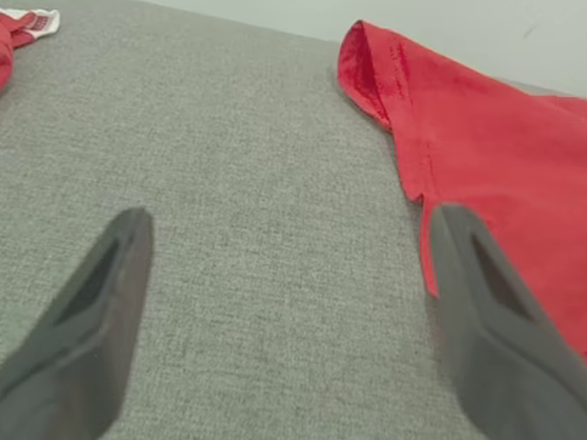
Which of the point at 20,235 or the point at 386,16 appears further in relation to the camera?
the point at 386,16

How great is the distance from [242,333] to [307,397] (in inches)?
1.25

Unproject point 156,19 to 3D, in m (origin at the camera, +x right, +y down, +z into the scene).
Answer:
(-0.090, -0.133, 0.447)

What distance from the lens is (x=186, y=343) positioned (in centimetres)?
23.0

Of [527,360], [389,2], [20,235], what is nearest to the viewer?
[527,360]

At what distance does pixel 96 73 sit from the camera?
0.355 meters

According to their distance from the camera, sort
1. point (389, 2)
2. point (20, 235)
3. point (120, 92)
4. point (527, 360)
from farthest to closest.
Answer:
point (389, 2) > point (120, 92) > point (20, 235) > point (527, 360)

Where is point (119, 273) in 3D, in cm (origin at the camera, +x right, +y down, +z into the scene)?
(-2.4, 0.7, 9.3)

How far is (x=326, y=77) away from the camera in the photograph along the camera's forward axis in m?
0.413

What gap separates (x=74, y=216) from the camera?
26.2cm

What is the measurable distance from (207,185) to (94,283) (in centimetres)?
20.3

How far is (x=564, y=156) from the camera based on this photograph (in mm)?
336

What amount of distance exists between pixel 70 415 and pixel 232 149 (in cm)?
24.6

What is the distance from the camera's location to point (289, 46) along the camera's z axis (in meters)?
0.448

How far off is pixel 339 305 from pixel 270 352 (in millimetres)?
35

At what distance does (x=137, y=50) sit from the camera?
391 mm

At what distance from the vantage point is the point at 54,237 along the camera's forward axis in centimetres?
25.2

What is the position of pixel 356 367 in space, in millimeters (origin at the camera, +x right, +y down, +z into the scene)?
(21, 50, 235)

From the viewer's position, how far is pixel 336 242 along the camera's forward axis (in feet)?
0.921

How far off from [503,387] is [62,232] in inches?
8.15

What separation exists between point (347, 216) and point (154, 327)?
0.331 feet

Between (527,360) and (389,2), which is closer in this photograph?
(527,360)
